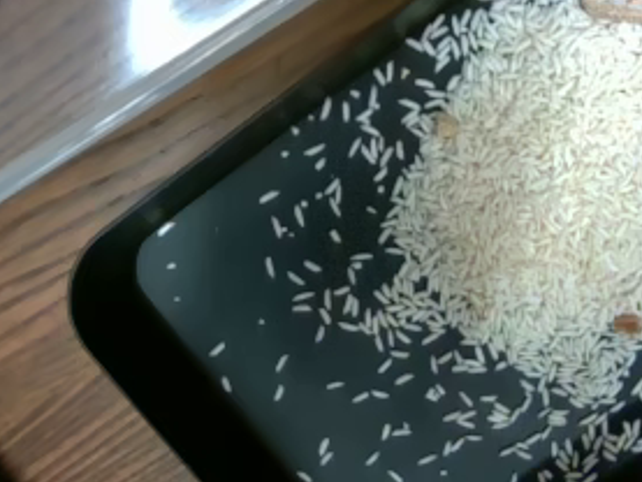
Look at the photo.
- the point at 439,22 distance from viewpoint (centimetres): 23.8
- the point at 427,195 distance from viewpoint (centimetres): 24.7
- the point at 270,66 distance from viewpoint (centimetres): 24.2
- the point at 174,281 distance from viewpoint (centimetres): 25.1
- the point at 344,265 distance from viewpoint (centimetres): 25.2
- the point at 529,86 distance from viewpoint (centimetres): 24.1
